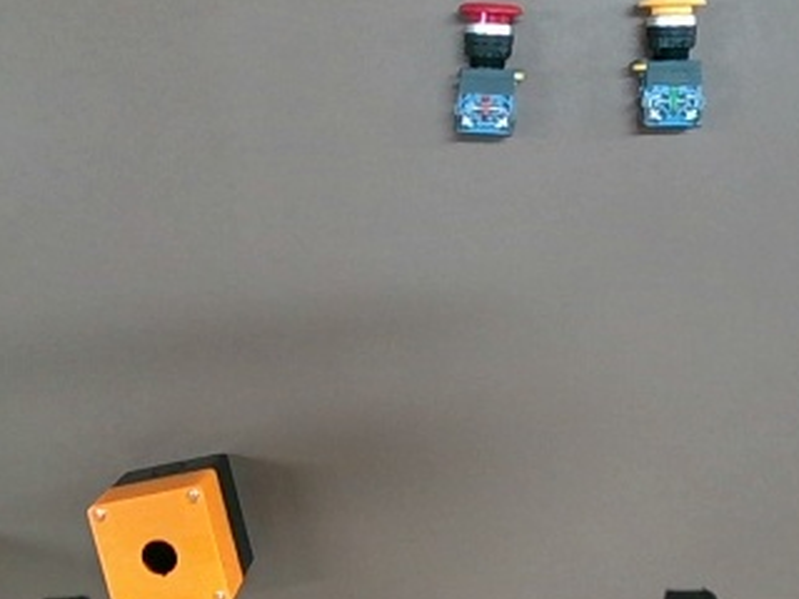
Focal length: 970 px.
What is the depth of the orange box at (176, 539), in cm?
57.1
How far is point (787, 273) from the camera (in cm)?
60.2
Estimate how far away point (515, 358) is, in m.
0.614
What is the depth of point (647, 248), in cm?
60.3
